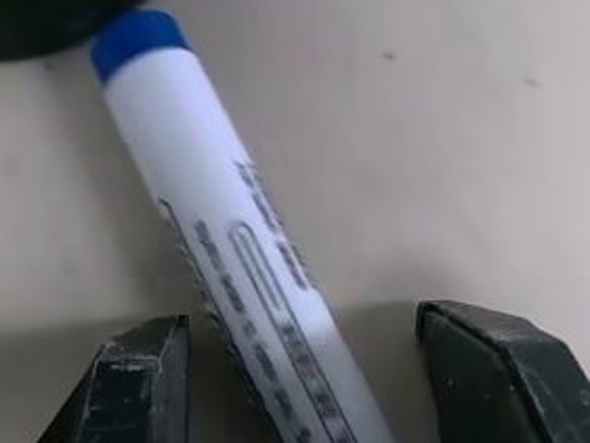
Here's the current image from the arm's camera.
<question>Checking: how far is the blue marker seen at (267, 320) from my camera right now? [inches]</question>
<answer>3.9</answer>
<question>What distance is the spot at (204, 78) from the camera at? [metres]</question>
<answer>0.112</answer>
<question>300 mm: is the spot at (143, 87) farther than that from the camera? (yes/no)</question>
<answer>no</answer>
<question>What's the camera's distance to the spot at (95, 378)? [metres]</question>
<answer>0.079</answer>
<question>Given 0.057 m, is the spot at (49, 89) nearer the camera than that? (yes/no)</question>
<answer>no</answer>
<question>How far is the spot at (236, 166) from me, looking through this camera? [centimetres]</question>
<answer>10.6</answer>
